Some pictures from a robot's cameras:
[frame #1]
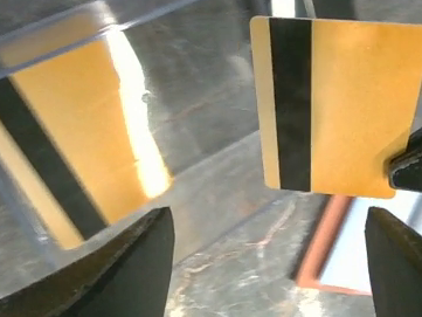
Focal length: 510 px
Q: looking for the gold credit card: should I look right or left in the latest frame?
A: right
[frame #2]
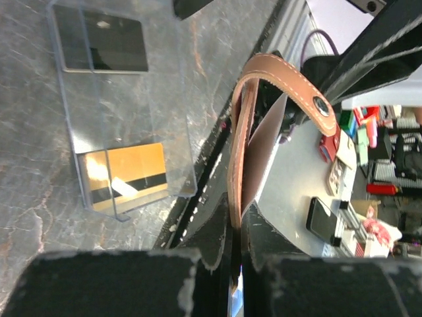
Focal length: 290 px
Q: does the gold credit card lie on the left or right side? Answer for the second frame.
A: left
